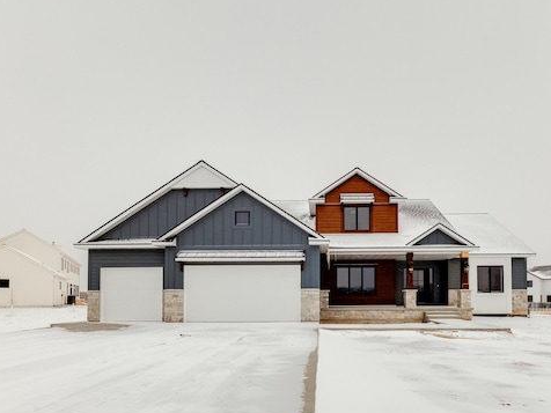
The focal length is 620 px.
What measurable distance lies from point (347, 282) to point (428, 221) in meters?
5.64

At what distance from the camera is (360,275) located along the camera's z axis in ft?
111

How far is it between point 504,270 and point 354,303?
29.5 ft

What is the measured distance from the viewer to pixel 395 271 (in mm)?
33693

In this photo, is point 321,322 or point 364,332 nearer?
point 364,332

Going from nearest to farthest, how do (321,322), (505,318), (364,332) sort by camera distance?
(364,332)
(321,322)
(505,318)

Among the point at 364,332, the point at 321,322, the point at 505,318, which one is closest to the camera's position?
the point at 364,332

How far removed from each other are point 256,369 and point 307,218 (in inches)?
907

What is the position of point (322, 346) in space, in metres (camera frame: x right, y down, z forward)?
(1.31, 3.91, 17.21)

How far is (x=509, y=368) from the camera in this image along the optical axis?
42.7 ft

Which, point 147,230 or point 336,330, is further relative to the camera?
point 147,230

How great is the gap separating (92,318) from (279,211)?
34.5 ft

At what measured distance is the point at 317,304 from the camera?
2728 cm

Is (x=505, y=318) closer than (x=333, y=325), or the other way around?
(x=333, y=325)

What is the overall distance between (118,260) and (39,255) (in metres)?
43.1

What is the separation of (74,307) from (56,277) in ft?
11.7

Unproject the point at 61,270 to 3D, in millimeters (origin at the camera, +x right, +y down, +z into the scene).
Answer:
(-24238, 7229, 71206)

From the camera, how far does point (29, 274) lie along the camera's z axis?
6104 centimetres

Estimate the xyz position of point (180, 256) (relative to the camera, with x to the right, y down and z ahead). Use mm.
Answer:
(-4255, 2222, 27742)

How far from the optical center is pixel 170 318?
92.8ft

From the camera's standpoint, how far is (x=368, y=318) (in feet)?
94.2

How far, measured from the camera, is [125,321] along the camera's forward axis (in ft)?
97.6

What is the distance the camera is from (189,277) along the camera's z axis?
92.7 feet
